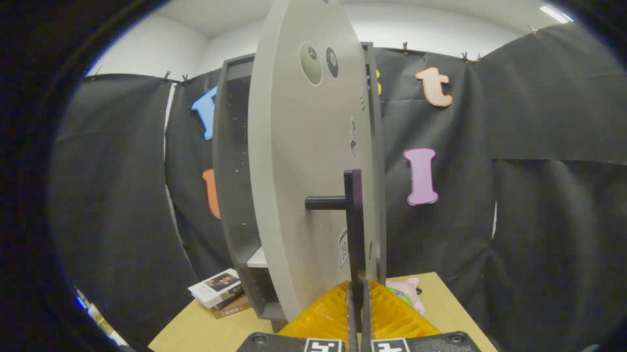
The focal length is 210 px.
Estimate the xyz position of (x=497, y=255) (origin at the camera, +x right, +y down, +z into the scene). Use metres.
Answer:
(0.974, 0.464, 0.749)

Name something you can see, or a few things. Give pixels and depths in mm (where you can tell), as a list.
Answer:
- door handle (354, 222)
- wooden worktop (206, 339)
- dark cabinet (232, 177): 537 mm
- pale grey shoe cabinet door (304, 157)
- pink shoe (411, 291): 574 mm

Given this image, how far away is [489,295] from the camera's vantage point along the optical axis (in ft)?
2.36

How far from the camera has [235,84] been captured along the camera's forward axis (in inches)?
20.92

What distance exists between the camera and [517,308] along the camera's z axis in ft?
1.54

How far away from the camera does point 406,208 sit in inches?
37.38

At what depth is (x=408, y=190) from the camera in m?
0.95

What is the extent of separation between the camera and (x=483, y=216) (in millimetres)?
845

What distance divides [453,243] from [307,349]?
3.845 feet

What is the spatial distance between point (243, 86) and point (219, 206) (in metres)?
0.40

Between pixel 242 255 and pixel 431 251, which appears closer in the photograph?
pixel 242 255

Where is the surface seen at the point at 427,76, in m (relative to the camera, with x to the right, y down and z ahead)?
(0.562, -0.646, 0.912)

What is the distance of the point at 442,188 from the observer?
0.92 m

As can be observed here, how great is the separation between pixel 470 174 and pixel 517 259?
57.9 cm

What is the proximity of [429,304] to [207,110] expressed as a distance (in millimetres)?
1526

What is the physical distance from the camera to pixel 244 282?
48.0cm

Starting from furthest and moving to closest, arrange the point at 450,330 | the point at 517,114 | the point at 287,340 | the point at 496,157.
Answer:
the point at 496,157 > the point at 517,114 > the point at 450,330 > the point at 287,340

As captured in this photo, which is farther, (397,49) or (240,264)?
(397,49)
